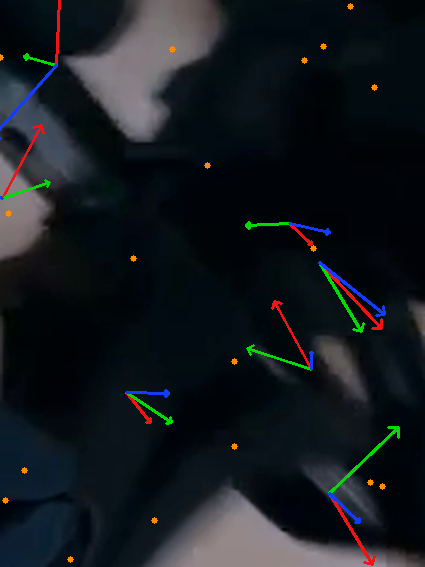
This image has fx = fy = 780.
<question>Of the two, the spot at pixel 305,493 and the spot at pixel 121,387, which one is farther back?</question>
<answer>the spot at pixel 305,493</answer>
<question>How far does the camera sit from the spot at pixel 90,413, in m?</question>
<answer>0.136 meters</answer>
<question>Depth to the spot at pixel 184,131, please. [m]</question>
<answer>0.165 meters</answer>
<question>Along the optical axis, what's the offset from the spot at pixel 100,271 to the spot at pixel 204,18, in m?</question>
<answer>0.365 meters</answer>
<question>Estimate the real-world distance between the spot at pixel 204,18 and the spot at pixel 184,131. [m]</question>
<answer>0.359 meters</answer>
